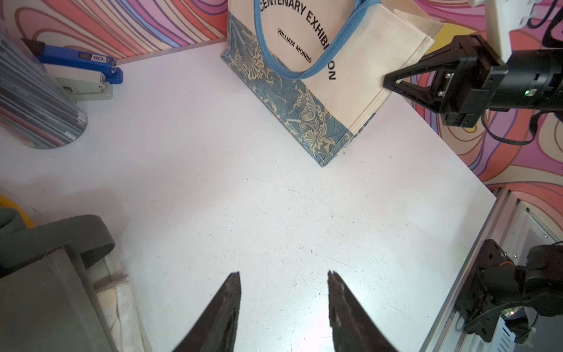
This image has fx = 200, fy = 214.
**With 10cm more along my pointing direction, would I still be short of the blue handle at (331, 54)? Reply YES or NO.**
YES.

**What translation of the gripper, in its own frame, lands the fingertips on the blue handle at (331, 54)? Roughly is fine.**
It's 7cm to the right, 10cm up and 26cm forward in the gripper's frame.

